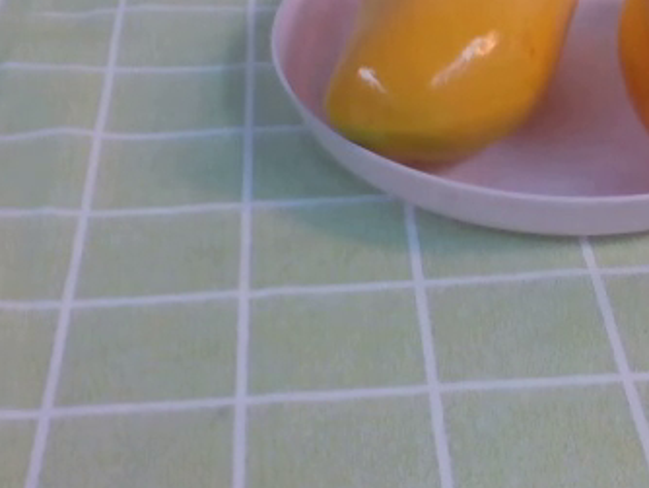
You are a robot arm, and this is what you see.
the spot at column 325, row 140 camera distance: 35.0 cm
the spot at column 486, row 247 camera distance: 33.4 cm
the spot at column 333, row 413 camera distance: 28.9 cm
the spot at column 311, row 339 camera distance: 30.9 cm
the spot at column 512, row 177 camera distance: 35.6 cm
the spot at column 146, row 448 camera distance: 28.3 cm
